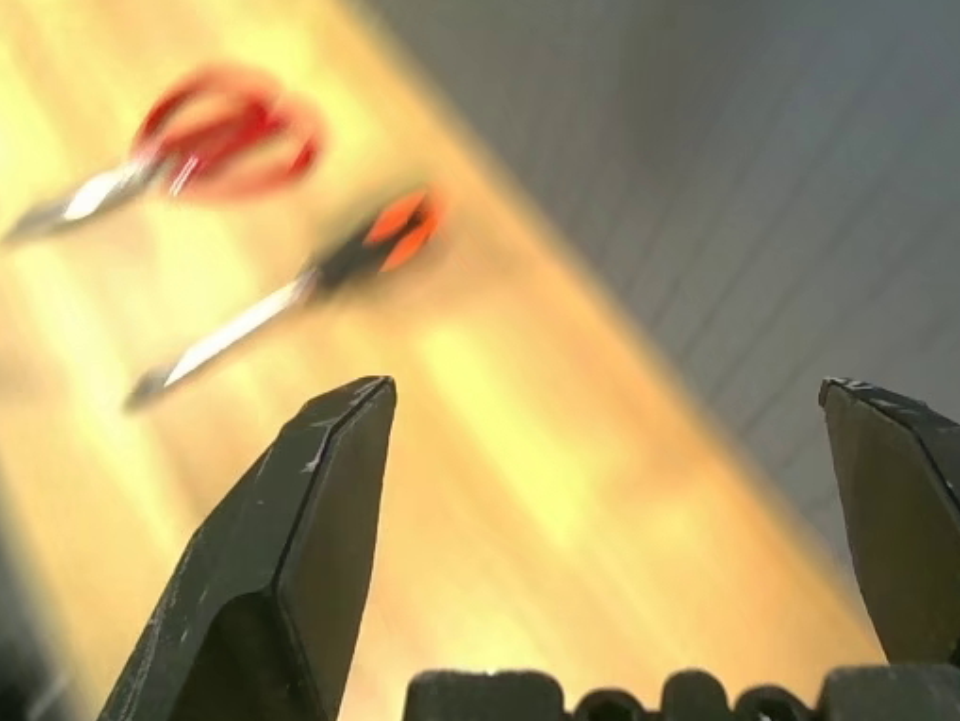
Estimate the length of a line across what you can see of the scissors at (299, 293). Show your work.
Physical size ≈ 18.6 cm
Edges: (127, 403), (441, 204)
Size in the image = √((441 - 127)² + (403 - 204)²) = 372 px
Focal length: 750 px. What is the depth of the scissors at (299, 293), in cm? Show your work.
Distance from the camera = focal length · physical size / size in the image = 750 · 18.6 / 372 = 37.5 cm
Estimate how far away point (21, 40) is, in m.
0.428
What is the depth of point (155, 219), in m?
0.380
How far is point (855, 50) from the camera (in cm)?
25.1
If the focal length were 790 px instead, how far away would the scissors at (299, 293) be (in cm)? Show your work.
Distance from the camera = focal length · physical size / size in the image = 790 · 18.6 / 372 = 39.5 cm
